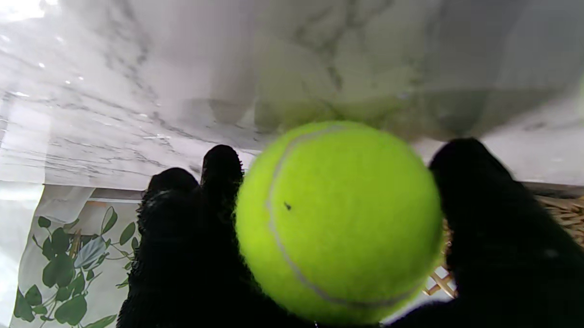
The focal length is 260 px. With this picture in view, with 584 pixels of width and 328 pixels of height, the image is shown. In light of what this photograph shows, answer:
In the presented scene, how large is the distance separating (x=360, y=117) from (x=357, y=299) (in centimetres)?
5.2

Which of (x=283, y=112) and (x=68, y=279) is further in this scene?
(x=68, y=279)

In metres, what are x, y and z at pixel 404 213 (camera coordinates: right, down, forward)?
(0.026, 0.012, 0.063)

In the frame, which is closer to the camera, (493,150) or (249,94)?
(249,94)

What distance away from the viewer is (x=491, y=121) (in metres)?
0.082

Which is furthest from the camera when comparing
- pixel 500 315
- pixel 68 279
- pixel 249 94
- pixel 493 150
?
pixel 68 279

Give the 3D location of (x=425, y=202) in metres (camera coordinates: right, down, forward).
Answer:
(0.033, 0.009, 0.066)

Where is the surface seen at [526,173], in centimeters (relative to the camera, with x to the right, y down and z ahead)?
(12.7, 0.5, 14.8)

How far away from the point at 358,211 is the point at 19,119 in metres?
0.142

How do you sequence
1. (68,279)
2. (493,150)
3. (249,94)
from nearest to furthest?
(249,94) < (493,150) < (68,279)

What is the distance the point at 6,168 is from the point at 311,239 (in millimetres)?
390

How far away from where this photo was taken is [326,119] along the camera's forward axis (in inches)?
3.47

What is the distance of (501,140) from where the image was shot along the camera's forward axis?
0.098 m

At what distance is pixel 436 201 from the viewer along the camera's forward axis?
2.71 inches

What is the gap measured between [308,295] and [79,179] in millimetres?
418

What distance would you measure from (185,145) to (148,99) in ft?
0.178

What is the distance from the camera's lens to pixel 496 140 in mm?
99

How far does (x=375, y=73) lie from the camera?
60 mm

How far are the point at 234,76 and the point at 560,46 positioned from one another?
0.210 feet

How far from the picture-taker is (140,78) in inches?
2.68

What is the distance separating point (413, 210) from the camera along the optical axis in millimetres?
64

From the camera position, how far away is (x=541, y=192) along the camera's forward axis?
202 mm
